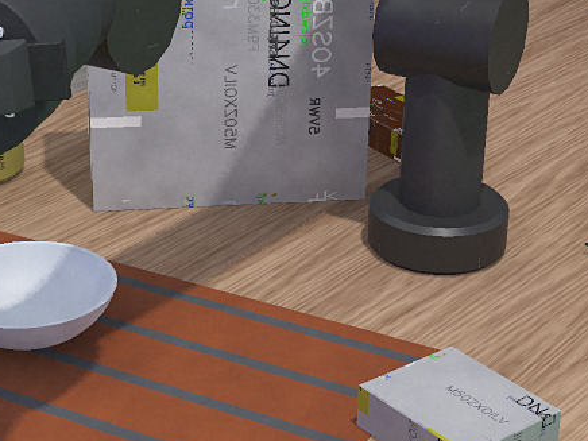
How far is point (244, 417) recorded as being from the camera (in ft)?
2.918

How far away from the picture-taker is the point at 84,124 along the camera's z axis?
1.269 m

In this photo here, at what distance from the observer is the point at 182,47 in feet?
3.539

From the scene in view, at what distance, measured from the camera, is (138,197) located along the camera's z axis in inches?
44.25

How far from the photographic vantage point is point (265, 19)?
107.9 centimetres

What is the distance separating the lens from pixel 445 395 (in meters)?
0.864

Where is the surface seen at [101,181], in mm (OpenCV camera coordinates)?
(-138, -28, 1114)

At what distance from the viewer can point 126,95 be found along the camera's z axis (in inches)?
42.82

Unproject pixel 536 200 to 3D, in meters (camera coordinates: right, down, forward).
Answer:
(0.177, -0.015, 1.158)

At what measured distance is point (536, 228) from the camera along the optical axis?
111.6cm

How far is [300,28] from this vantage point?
1.086 m
